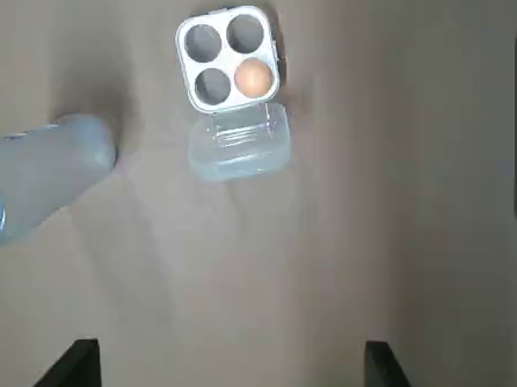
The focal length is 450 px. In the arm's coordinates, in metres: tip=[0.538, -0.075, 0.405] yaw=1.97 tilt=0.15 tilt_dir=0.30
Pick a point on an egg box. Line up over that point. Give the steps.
Egg box: pixel (223, 64)
Going straight down, the gripper lands at: (260, 174)
Gap right in the image ≈ -0.042 m
Gap up in the image ≈ 0.103 m
Image right, in the arm's axes = (cos(yaw), sin(yaw)) = (cos(1.97), sin(1.97)) = (-0.389, 0.921)
Image up, in the arm's axes = (-sin(yaw), cos(yaw)) = (-0.921, -0.389)
Move = gap right · image right + gap up · image up = -0.042 · (-0.389, 0.921) + 0.103 · (-0.921, -0.389) = (-0.079, -0.079) m
Goal = tip + move = (0.538, -0.075) + (-0.079, -0.079) = (0.459, -0.154) m
Length of the move = √((-0.079)² + (-0.079)²) = 0.112 m
Lined up to begin with (within 0.02 m)? 0.112 ≥ 0.02, so no
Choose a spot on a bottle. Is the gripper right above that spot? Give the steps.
Bottle: pixel (14, 180)
Going straight down, the gripper lands at: (260, 174)
Gap right in the image ≈ -0.192 m
Gap up in the image ≈ 0.013 m
Image right, in the arm's axes = (cos(yaw), sin(yaw)) = (cos(1.97), sin(1.97)) = (-0.389, 0.921)
Image up, in the arm's axes = (-sin(yaw), cos(yaw)) = (-0.921, -0.389)
Move = gap right · image right + gap up · image up = -0.192 · (-0.389, 0.921) + 0.013 · (-0.921, -0.389) = (0.063, -0.182) m
Goal = tip + move = (0.538, -0.075) + (0.063, -0.182) = (0.601, -0.257) m
Length of the move = √(0.063² + (-0.182)²) = 0.193 m
Lined up (within 0.02 m)? 0.193 ≥ 0.02, so no
